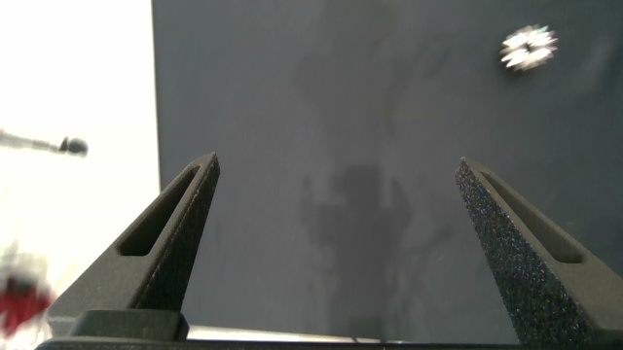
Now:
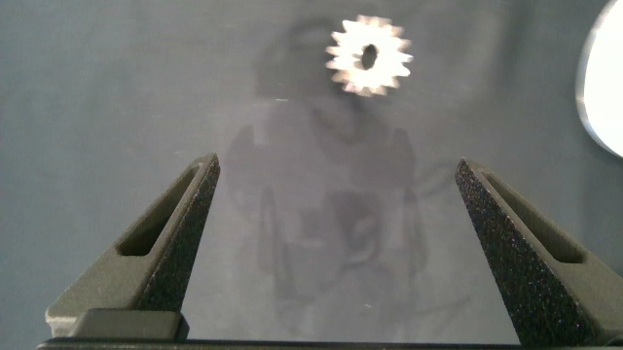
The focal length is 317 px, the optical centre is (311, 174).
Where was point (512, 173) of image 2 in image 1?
[616, 149]
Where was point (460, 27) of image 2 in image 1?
[589, 48]
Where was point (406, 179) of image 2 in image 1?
[536, 136]
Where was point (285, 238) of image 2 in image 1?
[443, 159]
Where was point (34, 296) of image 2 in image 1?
[268, 159]
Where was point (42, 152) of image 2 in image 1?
[318, 71]
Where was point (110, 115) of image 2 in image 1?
[365, 58]
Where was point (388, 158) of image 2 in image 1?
[526, 120]
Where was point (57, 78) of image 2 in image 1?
[346, 34]
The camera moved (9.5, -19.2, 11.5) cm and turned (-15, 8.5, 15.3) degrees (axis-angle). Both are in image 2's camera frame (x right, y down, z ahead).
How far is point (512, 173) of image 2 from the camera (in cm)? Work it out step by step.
Match in image 1: (616, 149)
Lens distortion: small
Corrected for the turn = (616, 149) rotated by (15, -8.5, -15.3) degrees = (531, -2)
Parallax in y = -2 - 173 = -175 px
Pixels from centre = -2 - 174 = -176 px
Depth = (focal length × move down - pixels from centre × move ahead) / parallax = (317 × (-19.2) - (-176) × 11.5) / (-175) = (-6086.4 - (-2024)) / (-175) = -4062.4 / (-175) = 23.2 cm
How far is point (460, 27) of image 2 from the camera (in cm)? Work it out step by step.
Match in image 1: (589, 48)
Lens distortion: small
Corrected for the turn = (589, 48) rotated by (15, -8.5, -15.3) degrees = (500, -112)
Parallax in y = -112 - 27 = -139 px
Pixels from centre = -112 - 174 = -286 px
Depth = (focal length × move down - pixels from centre × move ahead) / parallax = (317 × (-19.2) - (-286) × 11.5) / (-139) = (-6086.4 - (-3289)) / (-139) = -2797.4 / (-139) = 20.1 cm
